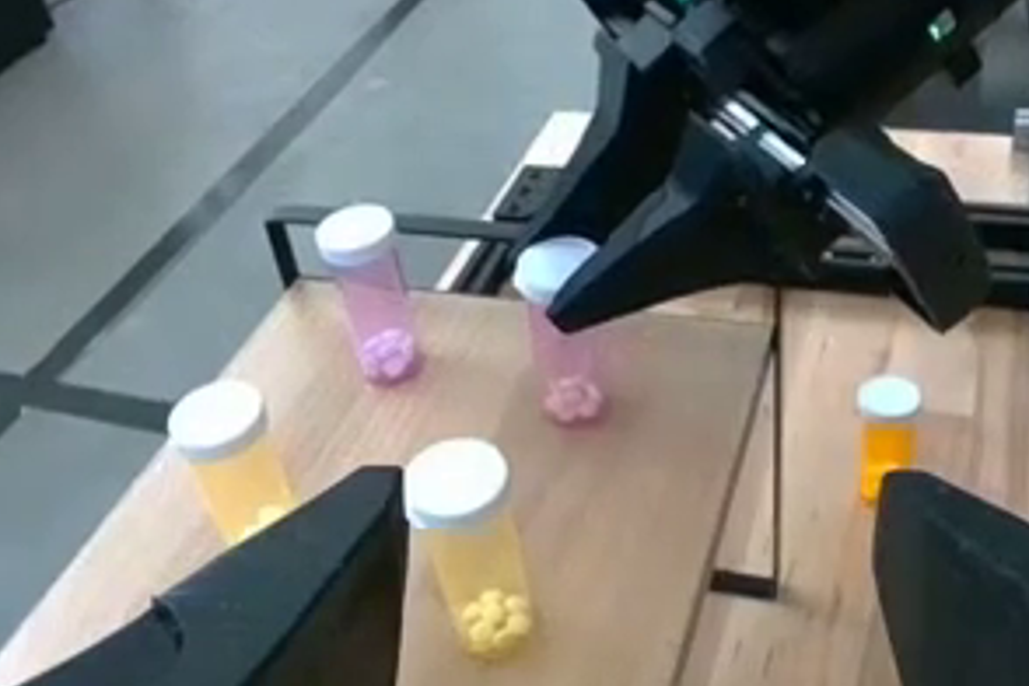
<question>Drag the pink bottle at (355, 236) horizontally toward the nearest side edge of the frame. Which of its sides is at the back, left or right?</question>
<answer>Right.</answer>
<question>Plotting raw top-origin pixel (x, y) centers on a standard y-up chart, which point sits nearer the chart's bottom, the pink bottle at (355, 236) or the yellow bottle at (456, 474)?</question>
<answer>The pink bottle.</answer>
<question>If the robot collected items in top-down order as shown in the photo, which of the yellow bottle at (456, 474) or the pink bottle at (355, 236) would be collected later?</question>
<answer>The yellow bottle.</answer>
<question>Which way, right or left, should the robot turn its wrist to bring the pink bottle at (355, 236) to the middle of the picture?</question>
<answer>Left.</answer>
